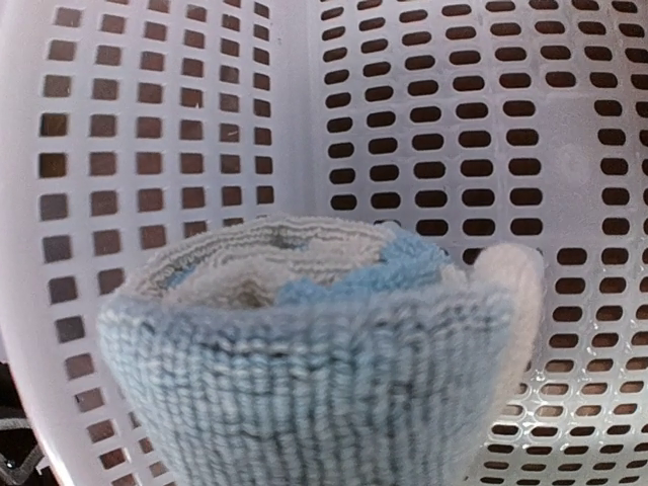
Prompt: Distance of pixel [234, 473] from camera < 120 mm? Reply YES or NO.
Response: YES

